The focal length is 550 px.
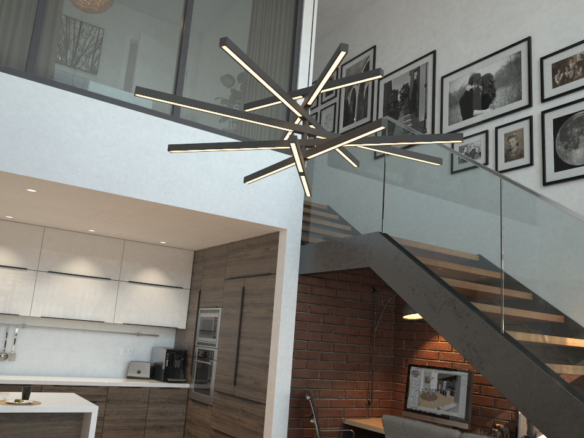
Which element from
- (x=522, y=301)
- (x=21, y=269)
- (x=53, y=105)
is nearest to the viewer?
(x=522, y=301)

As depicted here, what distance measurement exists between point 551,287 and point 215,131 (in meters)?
2.94

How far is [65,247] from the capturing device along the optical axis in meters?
5.86

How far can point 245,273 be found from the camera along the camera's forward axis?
18.0ft

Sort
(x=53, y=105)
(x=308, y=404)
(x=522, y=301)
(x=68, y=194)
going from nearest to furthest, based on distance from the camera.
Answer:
(x=522, y=301)
(x=53, y=105)
(x=68, y=194)
(x=308, y=404)

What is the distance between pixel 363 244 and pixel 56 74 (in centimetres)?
266

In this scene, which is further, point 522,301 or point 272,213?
point 272,213

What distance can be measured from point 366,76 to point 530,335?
1950 mm

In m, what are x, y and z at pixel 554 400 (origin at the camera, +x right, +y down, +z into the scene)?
(1.34, 0.93, 2.81)

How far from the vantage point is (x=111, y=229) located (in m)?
5.65

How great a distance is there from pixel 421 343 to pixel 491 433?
1.12 meters

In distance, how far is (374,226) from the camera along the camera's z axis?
4296mm

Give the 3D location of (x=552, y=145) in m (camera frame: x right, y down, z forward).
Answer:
(2.08, -0.58, 4.41)

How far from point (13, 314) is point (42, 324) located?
1.60 feet

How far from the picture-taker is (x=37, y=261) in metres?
5.69

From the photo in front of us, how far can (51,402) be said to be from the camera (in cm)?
388

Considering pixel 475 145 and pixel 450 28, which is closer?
pixel 475 145

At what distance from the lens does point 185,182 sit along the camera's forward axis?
4.49 meters

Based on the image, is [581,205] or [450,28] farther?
[450,28]

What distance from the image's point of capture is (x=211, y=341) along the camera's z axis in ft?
19.2

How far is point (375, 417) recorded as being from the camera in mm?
5245

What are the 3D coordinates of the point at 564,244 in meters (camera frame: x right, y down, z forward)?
(1.47, 0.14, 2.96)

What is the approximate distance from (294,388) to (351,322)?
33.9 inches
